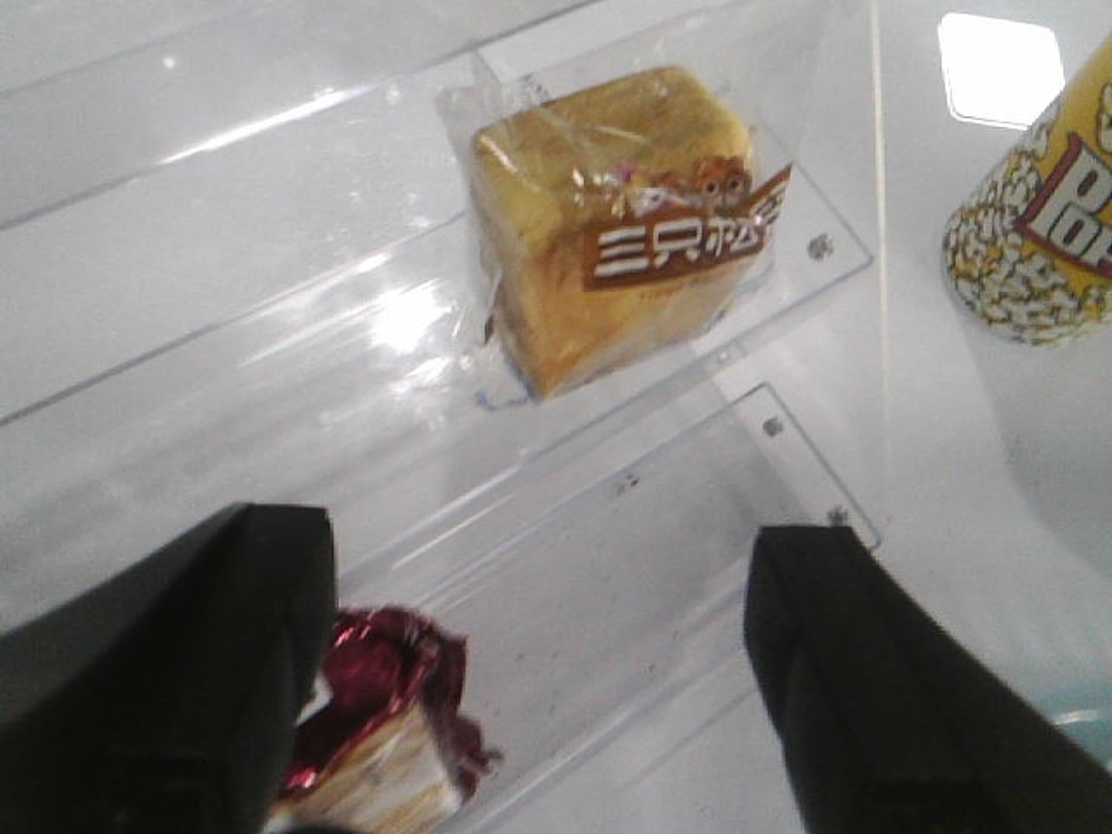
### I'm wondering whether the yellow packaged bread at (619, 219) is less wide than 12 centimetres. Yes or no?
yes

